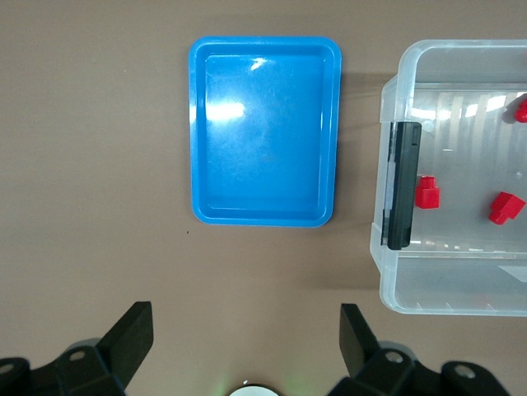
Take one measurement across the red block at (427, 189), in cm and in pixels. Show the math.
Actual size ≈ 6.0 cm
Opposite edges: (427, 176), (427, 209)
Size in pixels = 209 - 176 = 33 px
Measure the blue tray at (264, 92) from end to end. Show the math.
Actual size ≈ 32.7 cm
Opposite edges: (265, 37), (265, 224)
Size in pixels = 224 - 37 = 187 px
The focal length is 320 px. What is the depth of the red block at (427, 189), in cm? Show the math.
Distance = focal length × actual size / size in pixels = 320 × 6.0 / 33 = 58.2 cm
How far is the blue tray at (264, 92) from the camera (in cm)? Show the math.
Distance = focal length × actual size / size in pixels = 320 × 32.7 / 187 = 56.0 cm
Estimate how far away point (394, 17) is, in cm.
54.4
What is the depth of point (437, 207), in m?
0.570
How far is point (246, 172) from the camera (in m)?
0.611
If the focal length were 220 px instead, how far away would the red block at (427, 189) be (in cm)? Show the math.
Distance = focal length × actual size / size in pixels = 220 × 6.0 / 33 = 40.0 cm
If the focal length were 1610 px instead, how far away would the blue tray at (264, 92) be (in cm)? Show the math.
Distance = focal length × actual size / size in pixels = 1610 × 32.7 / 187 = 281.5 cm
